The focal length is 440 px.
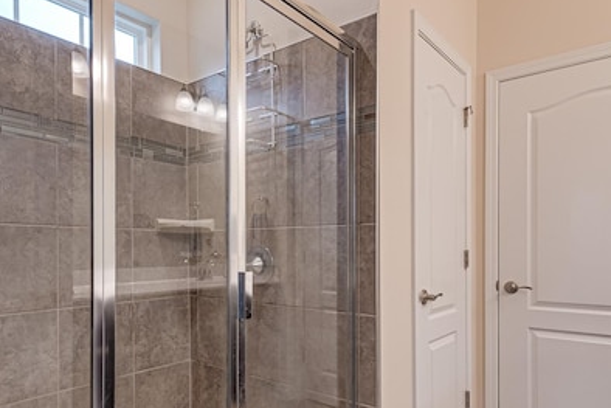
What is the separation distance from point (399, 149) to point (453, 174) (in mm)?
667

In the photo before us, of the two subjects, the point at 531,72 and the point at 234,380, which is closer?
the point at 234,380

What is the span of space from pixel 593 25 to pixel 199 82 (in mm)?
2115

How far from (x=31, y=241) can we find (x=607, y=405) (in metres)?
2.84

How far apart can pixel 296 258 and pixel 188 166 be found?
563 millimetres

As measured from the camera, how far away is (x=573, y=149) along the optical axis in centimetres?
252

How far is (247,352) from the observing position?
4.70 ft

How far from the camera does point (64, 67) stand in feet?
5.38

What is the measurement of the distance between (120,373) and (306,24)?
1459 mm

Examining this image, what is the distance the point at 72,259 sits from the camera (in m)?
1.54

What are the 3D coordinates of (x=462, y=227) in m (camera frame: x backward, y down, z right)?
(-2.57, 0.14, 0.87)

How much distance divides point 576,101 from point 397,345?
1.67 m

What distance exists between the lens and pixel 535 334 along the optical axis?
2.53 m

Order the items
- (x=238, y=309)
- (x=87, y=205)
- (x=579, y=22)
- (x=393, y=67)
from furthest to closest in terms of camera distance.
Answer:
(x=579, y=22)
(x=393, y=67)
(x=238, y=309)
(x=87, y=205)

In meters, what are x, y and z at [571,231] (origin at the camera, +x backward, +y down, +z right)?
(-2.48, 0.16, 1.39)

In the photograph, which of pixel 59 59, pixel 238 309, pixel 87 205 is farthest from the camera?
pixel 59 59

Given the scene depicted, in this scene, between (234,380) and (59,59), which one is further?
(59,59)

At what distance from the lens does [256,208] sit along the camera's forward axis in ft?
4.97

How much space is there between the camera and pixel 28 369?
1.56 meters

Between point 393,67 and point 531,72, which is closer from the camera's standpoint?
point 393,67

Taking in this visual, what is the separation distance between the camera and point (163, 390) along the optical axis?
69.8 inches

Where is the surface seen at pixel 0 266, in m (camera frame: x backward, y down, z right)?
(-1.54, 0.24, -1.16)

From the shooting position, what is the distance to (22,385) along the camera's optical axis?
1539 mm
